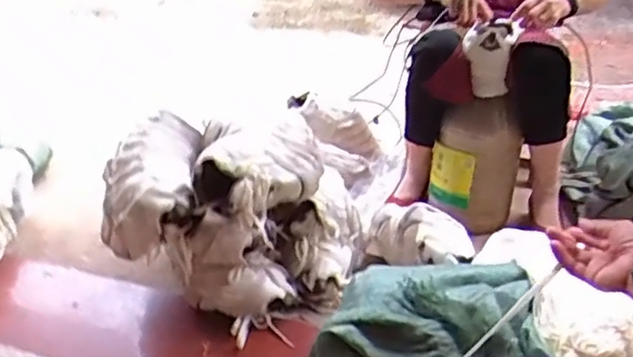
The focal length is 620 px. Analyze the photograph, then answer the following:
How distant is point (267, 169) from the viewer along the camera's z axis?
1.065 m

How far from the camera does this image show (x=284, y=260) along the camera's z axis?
48.46 inches

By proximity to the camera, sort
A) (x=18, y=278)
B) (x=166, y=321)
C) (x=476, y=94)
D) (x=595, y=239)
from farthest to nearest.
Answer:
(x=476, y=94)
(x=18, y=278)
(x=166, y=321)
(x=595, y=239)

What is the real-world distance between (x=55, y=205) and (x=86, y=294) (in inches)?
15.69

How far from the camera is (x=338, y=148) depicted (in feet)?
5.768

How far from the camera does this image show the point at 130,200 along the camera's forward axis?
1087mm

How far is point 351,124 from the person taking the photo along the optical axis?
183.3cm

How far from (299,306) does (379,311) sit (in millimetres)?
395

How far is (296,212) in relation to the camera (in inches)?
45.50

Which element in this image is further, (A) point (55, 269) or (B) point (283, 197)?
(A) point (55, 269)

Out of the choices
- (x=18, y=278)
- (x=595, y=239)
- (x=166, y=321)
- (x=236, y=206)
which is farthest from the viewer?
(x=18, y=278)

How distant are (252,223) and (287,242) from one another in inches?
5.84

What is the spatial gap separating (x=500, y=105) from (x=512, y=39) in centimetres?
16.2

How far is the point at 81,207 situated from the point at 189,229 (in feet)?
2.136

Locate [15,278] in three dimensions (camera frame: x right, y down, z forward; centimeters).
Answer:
(-64.4, 21.3, 132.2)

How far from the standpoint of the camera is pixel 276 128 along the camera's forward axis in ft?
3.769

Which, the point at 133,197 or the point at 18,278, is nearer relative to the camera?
the point at 133,197

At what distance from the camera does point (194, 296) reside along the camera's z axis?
1.171 m

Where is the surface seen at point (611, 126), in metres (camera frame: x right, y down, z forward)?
(0.859, -0.152, 1.797)

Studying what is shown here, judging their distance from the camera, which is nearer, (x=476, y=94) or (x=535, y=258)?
(x=535, y=258)

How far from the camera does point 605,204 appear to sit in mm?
1432

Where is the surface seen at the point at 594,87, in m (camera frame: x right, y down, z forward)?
(1.051, -0.342, 2.335)

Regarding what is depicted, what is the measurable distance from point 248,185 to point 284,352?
325 mm
